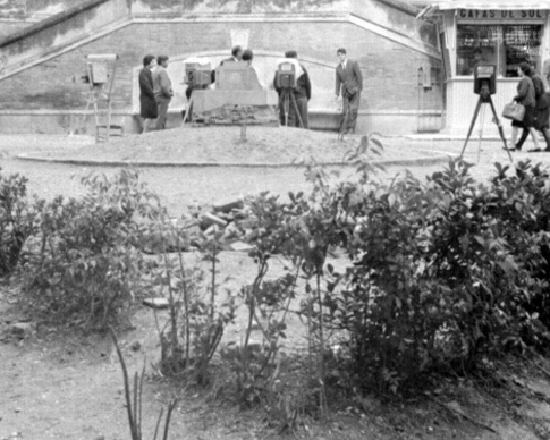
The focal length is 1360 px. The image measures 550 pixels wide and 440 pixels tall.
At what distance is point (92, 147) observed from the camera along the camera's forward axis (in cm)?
1897

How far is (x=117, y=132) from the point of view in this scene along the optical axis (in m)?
26.9

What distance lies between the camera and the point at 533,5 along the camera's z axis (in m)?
26.9

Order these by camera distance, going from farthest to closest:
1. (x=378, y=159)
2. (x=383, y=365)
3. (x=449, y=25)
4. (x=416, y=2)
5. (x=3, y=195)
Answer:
1. (x=416, y=2)
2. (x=449, y=25)
3. (x=378, y=159)
4. (x=3, y=195)
5. (x=383, y=365)

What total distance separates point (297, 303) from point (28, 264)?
1945 mm

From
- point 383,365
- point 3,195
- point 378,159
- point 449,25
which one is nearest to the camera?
point 383,365

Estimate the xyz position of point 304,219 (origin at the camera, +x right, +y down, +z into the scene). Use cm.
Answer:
(15, 0, 714)

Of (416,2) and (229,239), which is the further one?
(416,2)

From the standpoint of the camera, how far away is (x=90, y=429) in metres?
7.16

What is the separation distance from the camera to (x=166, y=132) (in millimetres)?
18512

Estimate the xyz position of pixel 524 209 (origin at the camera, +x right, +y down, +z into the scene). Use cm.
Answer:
(141, -6, 770)

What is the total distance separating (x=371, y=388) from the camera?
7448 millimetres

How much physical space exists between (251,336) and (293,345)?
32cm

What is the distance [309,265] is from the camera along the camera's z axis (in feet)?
23.8

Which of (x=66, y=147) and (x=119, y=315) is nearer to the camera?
(x=119, y=315)

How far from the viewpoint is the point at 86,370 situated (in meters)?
7.98

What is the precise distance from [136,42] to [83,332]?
850 inches

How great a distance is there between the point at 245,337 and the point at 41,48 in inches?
884

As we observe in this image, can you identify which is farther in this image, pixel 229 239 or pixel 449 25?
pixel 449 25

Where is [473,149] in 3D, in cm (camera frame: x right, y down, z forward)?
(328, -117, 2255)

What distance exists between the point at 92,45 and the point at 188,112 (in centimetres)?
818

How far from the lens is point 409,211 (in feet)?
23.8

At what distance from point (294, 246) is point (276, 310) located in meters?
0.41
